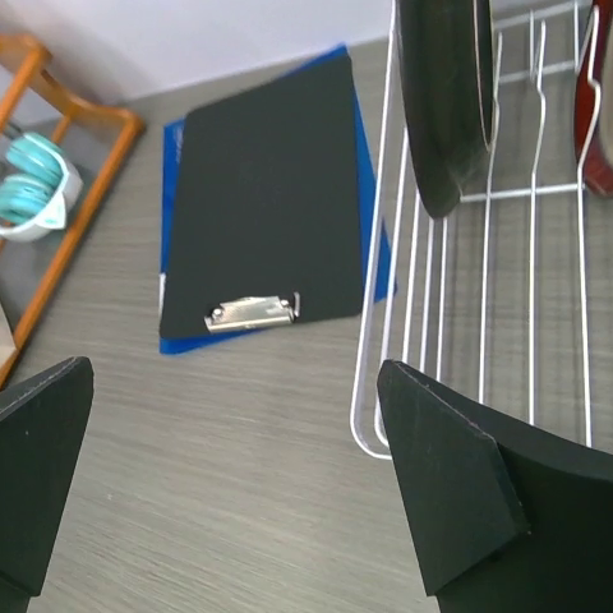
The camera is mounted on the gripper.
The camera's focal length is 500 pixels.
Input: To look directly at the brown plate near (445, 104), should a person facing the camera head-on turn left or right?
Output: left
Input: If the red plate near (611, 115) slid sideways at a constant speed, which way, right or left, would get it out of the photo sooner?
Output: right
